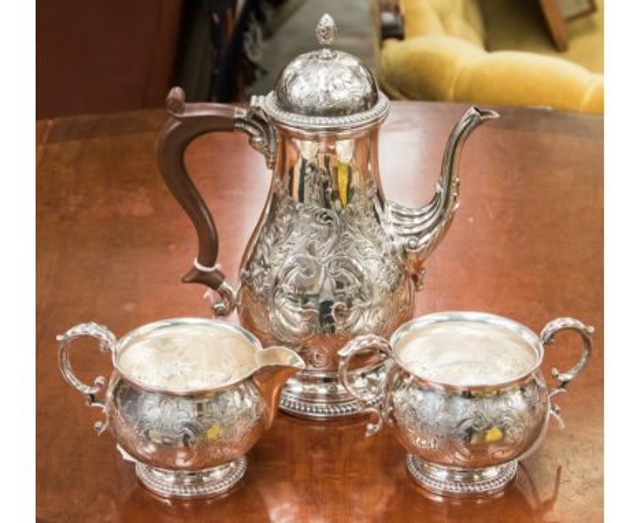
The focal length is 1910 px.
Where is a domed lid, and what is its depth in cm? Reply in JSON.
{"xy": [326, 89], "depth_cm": 121.4}
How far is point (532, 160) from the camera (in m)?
1.651
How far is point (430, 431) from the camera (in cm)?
116.0
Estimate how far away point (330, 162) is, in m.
1.226
